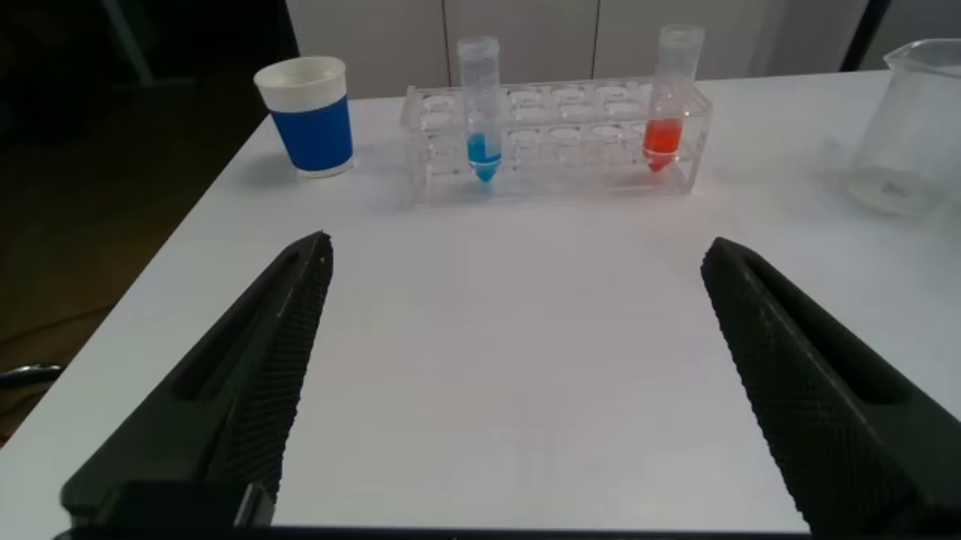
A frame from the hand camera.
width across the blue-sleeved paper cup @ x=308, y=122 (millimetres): 63
